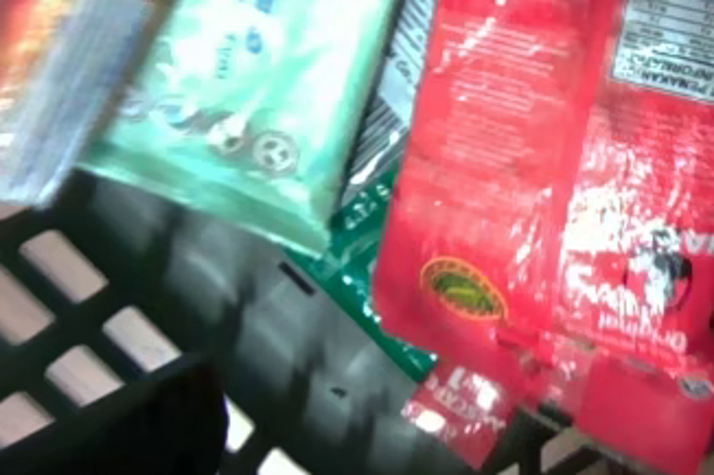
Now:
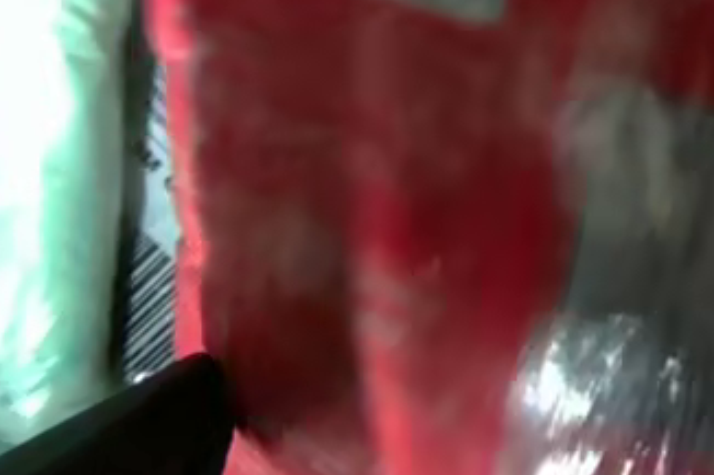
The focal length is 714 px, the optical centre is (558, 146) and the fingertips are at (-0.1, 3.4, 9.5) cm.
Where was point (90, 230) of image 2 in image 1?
[363, 83]
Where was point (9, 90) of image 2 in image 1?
[356, 1]
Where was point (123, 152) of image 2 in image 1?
[385, 43]
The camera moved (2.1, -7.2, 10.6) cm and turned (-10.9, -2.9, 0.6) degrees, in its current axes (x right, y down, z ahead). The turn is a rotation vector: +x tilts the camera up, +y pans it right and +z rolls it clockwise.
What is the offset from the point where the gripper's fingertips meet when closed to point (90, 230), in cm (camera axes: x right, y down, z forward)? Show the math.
Same point in image 1: (363, 83)
Lens distortion: small
Corrected for the turn = (363, 83) rotated by (10.9, 2.9, -0.6) degrees = (394, -54)
Shift in x = 394 - 90 = 304 px
Pixels from centre = 394 - 558 = -164 px
Depth = (focal length × move right - pixels from centre × move ahead) / shift = (714 × 2.1 - (-164) × 10.6) / 304 = (1499.4 - (-1738.4)) / 304 = 3237.8 / 304 = 10.7 cm
Right of the camera = (x - centre x) × depth / focal length = (90 - 558) × 10.7 / 714 = -7.0 cm
Down from the camera = (y - centre y) × depth / focal length = (230 - 146) × 10.7 / 714 = 1.3 cm
Offset = (right, down, depth) - fingertips = (-7.0, 1.3, 10.7) - (-0.1, 3.4, 9.5) = (-6.9, -2.1, 1.2) cm
Between the fingers? no
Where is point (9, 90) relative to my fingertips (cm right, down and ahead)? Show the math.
Same point in image 1: (356, 1)
Lens distortion: small
Corrected for the turn = (356, 1) rotated by (10.9, 2.9, -0.6) degrees = (382, -143)
Shift in x = 382 - 9 = 373 px
Pixels from centre = 382 - 558 = -176 px
Depth = (focal length × move right - pixels from centre × move ahead) / shift = (714 × 2.1 - (-176) × 10.6) / 373 = (1499.4 - (-1865.6)) / 373 = 3365 / 373 = 9.0 cm
Right of the camera = (x - centre x) × depth / focal length = (9 - 558) × 9.0 / 714 = -6.9 cm
Down from the camera = (y - centre y) × depth / focal length = (90 - 146) × 9.0 / 714 = -0.7 cm
Offset = (right, down, depth) - fingertips = (-6.9, -0.7, 9.0) - (-0.1, 3.4, 9.5) = (-6.8, -4.1, -0.5) cm
Between the fingers? no
